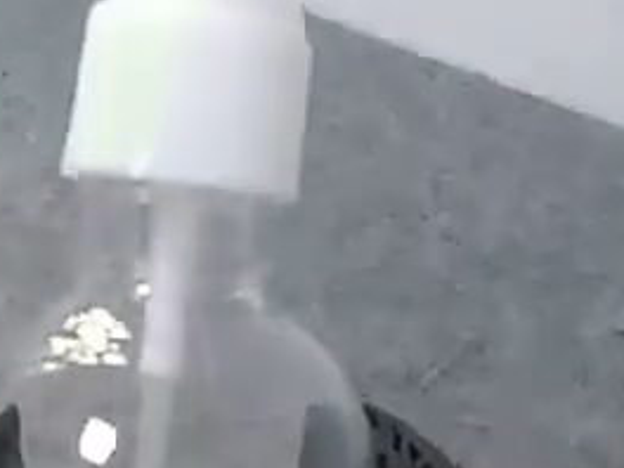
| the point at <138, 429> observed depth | 0.103 m |
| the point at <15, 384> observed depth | 0.106 m |
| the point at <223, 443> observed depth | 0.104 m |
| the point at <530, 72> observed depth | 0.530 m |
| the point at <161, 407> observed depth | 0.103 m |
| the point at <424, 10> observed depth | 0.535 m |
